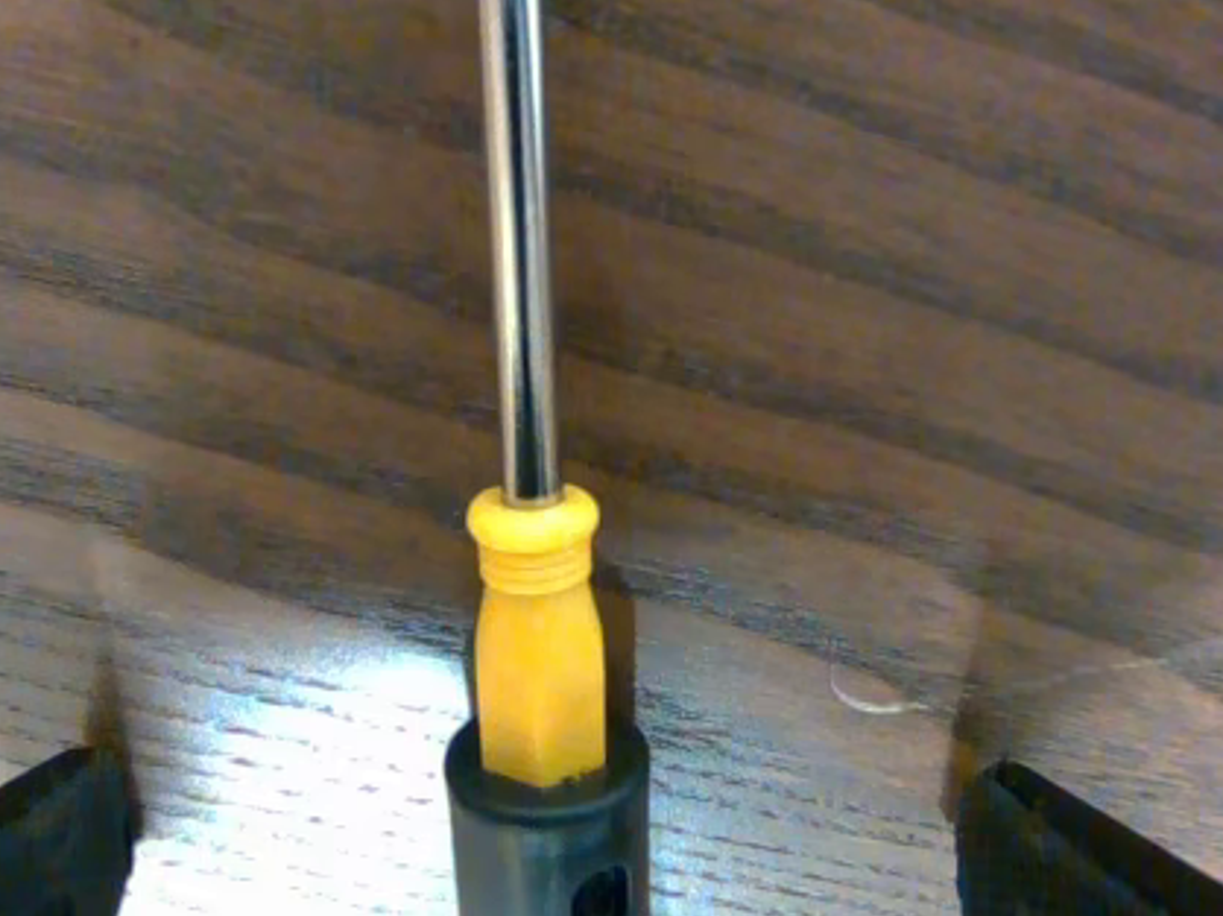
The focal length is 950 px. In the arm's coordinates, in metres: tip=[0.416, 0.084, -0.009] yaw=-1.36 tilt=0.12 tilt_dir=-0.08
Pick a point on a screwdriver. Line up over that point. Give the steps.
Screwdriver: at (548, 765)
Where the gripper would land: (542, 808)
Error right in the image ~ 0.000 m
Error up in the image ~ 0.013 m
Image right, in the arm's axes = (cos(yaw), sin(yaw)) = (cos(-1.36), sin(-1.36)) = (0.209, -0.978)
Image up, in the arm's axes = (-sin(yaw), cos(yaw)) = (0.978, 0.209)
Move = error right * image right + error up * image up = 0.000 * (0.209, -0.978) + 0.013 * (0.978, 0.209) = (0.013, 0.003) m
Goal = tip + move = (0.416, 0.084) + (0.013, 0.003) = (0.429, 0.087) m
Length of the move = sqrt(0.013**2 + 0.003**2) = 0.013 m
Already lined up (within 0.02 m)? 0.013 < 0.02, so yes
